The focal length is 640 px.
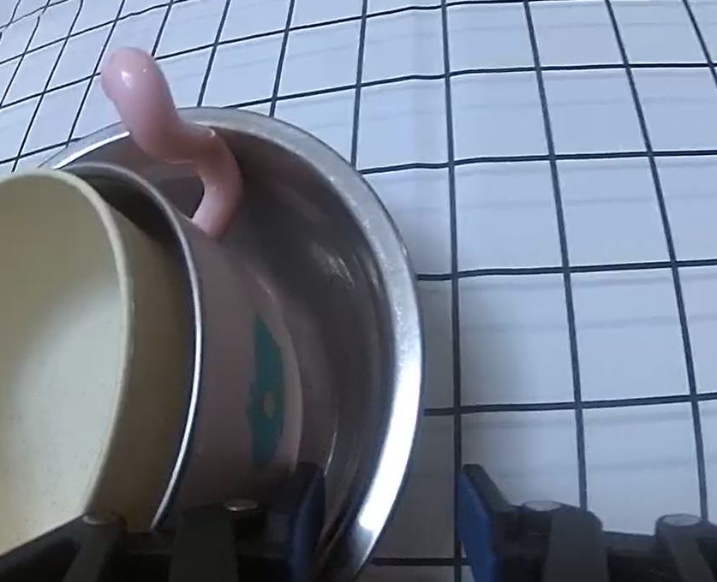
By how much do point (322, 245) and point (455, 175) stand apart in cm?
9.1

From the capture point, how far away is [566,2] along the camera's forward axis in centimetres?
26.3

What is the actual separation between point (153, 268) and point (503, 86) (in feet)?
0.593

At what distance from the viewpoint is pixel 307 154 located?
165mm

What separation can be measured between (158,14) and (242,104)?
0.112 metres

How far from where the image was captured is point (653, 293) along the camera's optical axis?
0.198 metres

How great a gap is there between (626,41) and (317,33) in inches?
5.62

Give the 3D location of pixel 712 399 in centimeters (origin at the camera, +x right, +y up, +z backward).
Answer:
(11.2, -3.3, -17.8)

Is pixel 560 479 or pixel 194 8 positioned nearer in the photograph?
pixel 560 479

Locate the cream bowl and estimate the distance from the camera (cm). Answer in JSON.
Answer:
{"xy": [18, 364], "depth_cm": 16.2}

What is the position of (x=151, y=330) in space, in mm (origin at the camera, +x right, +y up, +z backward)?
(-37, -7, -111)

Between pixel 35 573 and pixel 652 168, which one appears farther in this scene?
pixel 652 168

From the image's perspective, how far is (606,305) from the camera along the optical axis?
0.200 m

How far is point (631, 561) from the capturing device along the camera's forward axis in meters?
0.077

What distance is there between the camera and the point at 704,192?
0.208 metres

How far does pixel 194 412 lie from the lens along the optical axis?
109 mm

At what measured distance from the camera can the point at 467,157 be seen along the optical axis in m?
0.238

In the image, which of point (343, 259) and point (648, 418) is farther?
point (648, 418)
